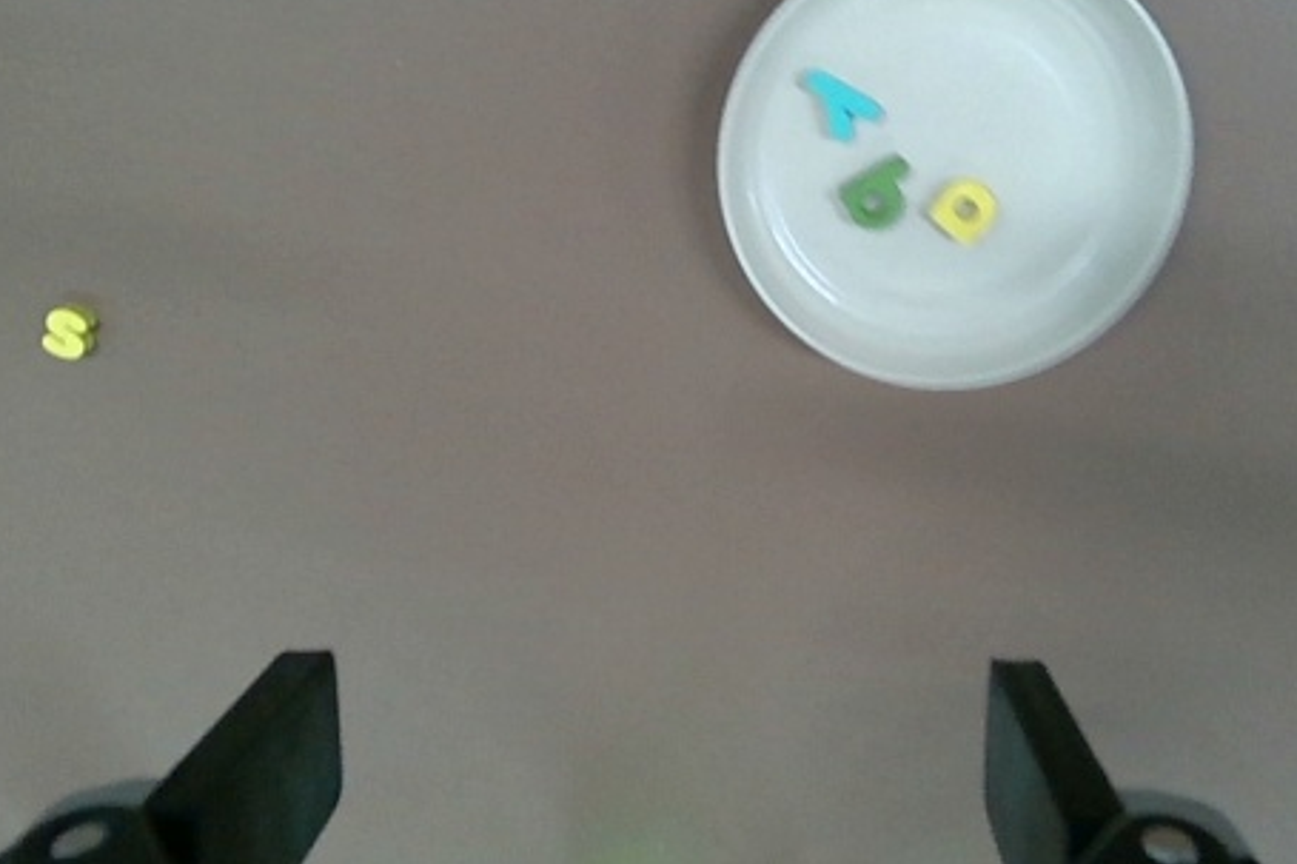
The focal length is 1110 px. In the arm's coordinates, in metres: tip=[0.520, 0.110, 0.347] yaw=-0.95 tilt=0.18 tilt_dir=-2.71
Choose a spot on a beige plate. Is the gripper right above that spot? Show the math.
Beige plate: pixel (1081, 21)
Going straight down, the gripper lands at: (737, 202)
Error right in the picture: about 0.144 m
Error up in the picture: about 0.074 m
Picture right, in the arm's axes = (cos(yaw), sin(yaw)) = (cos(-0.95), sin(-0.95)) = (0.582, -0.813)
Picture up, in the arm's axes = (-sin(yaw), cos(yaw)) = (0.813, 0.582)
Move = error right * picture right + error up * picture up = 0.144 * (0.582, -0.813) + 0.074 * (0.813, 0.582) = (0.144, -0.074) m
Goal = tip + move = (0.520, 0.110) + (0.144, -0.074) = (0.664, 0.036) m
Distance to move = sqrt(0.144^2 + (-0.074)^2) = 0.162 m
Lined up (within 0.02 m)? 0.162 >= 0.02, so no
